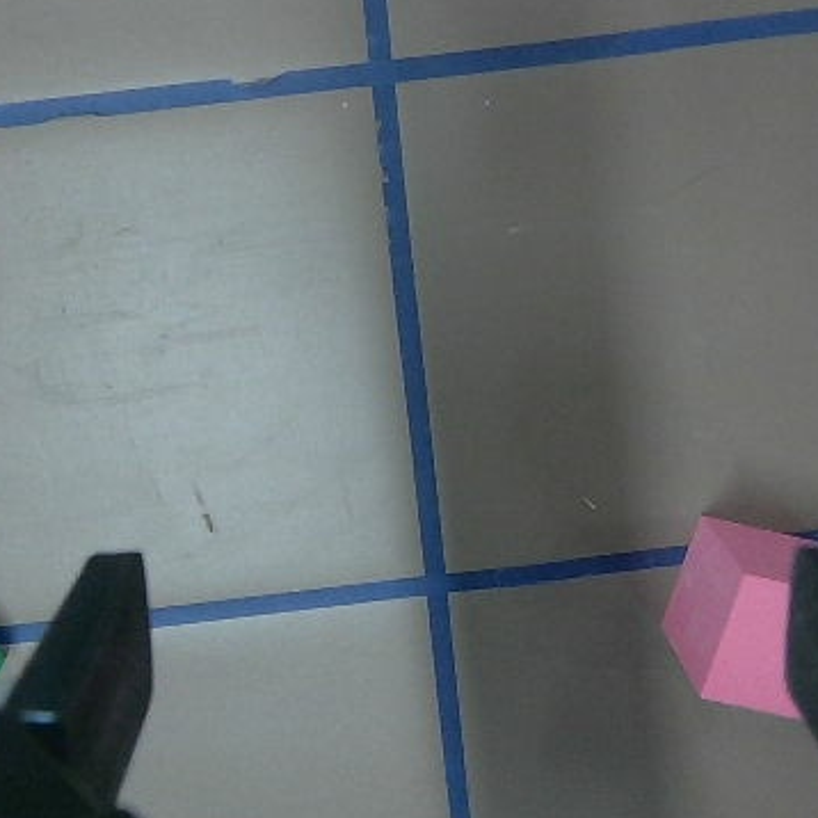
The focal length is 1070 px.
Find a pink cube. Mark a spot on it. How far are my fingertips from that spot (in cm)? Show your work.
Where the fingertips would meet: at (467, 568), depth ~ 15.9 cm
Pink cube: at (725, 622), depth ~ 44.7 cm
Ahead = object depth - fingertip depth = 44.7 - 15.9 = 28.8 cm
Right of the fingertips ~ 12.9 cm
Down from the fingertips ~ 9.3 cm
Total distance = sqrt(ahead**2 + right**2 + down**2) = sqrt(28.8**2 + 12.9**2 + 9.3**2) = 32.9 cm
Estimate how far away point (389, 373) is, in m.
0.480
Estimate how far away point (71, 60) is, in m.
0.447
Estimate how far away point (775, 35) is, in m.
0.453
